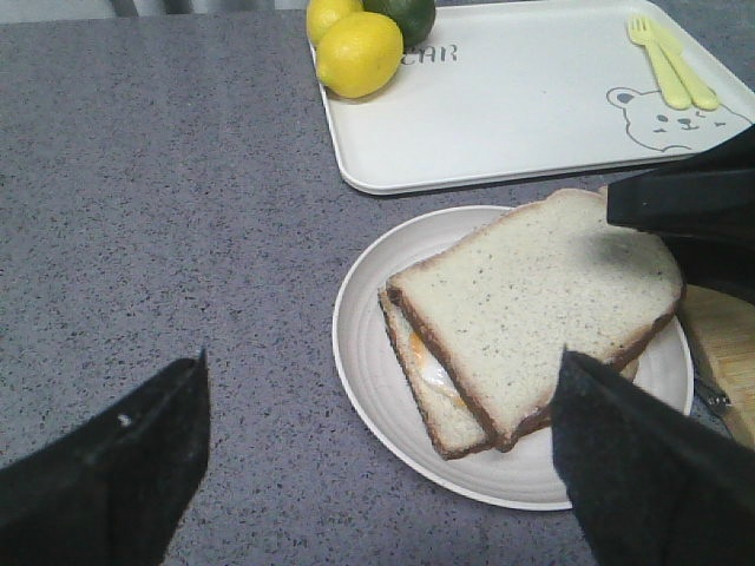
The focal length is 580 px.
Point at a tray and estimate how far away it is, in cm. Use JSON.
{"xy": [509, 107], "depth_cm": 50.9}
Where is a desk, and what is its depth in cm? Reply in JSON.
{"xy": [152, 201], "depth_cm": 42.6}
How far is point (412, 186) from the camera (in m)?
0.426
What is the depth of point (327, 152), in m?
0.466
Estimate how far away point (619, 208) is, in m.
0.266
